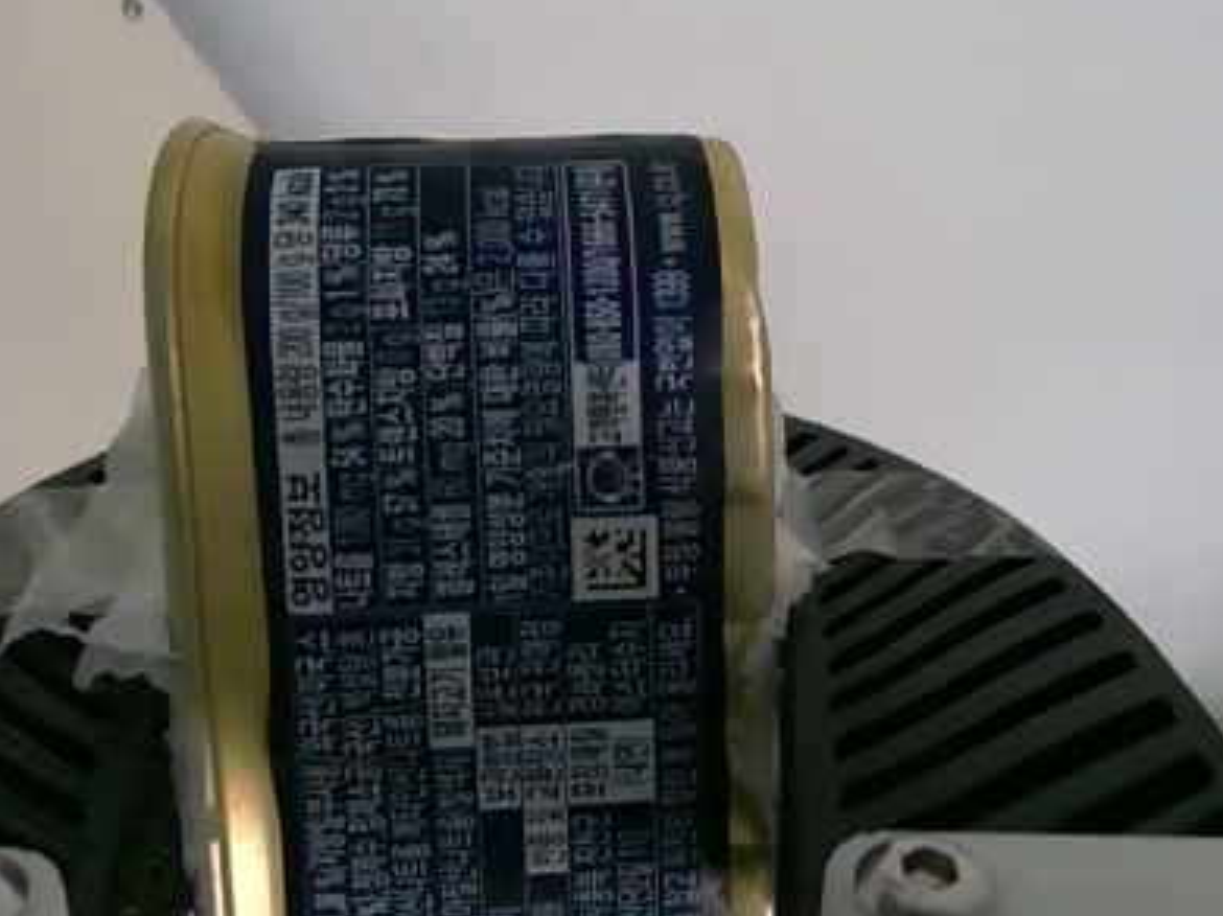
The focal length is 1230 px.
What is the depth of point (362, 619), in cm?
9.5
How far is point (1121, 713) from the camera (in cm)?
8.4
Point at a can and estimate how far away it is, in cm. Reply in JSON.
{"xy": [462, 393], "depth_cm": 9.4}
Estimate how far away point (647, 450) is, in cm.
9.5
